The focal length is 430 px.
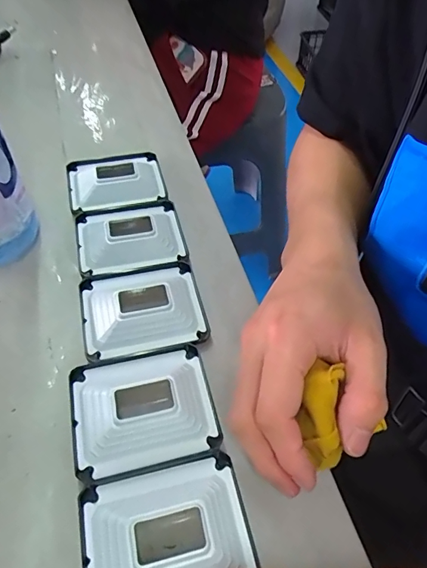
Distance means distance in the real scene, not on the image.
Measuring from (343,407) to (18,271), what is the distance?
244mm

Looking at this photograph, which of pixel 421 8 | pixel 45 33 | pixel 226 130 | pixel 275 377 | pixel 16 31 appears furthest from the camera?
pixel 226 130

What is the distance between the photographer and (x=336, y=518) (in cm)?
23.0

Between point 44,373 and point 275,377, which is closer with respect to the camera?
point 275,377

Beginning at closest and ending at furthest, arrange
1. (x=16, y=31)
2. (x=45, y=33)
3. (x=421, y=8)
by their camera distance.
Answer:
(x=421, y=8) < (x=16, y=31) < (x=45, y=33)

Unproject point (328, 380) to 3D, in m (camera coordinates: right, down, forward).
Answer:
(0.055, 0.046, 0.208)

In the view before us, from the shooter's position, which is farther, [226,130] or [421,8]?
[226,130]

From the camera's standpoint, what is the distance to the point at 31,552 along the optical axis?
211 millimetres

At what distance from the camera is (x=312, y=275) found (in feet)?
0.78

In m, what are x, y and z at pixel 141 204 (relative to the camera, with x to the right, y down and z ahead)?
(-0.060, -0.066, 0.361)

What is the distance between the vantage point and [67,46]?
0.60m

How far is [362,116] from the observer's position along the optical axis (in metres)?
0.31

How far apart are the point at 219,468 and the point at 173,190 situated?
23.1cm

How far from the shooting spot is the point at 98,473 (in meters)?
0.23

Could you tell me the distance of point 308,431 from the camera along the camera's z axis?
21.1 cm

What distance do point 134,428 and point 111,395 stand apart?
24 millimetres

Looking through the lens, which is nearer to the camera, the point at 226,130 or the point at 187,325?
the point at 187,325

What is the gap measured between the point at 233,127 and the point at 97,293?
60.5 centimetres

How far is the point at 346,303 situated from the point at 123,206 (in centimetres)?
20.9

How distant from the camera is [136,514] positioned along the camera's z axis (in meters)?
0.21

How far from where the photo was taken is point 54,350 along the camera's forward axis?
0.923ft

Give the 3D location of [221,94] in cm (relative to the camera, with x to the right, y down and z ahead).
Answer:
(1.4, -33.0, 75.7)

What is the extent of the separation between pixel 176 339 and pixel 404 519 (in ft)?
0.67
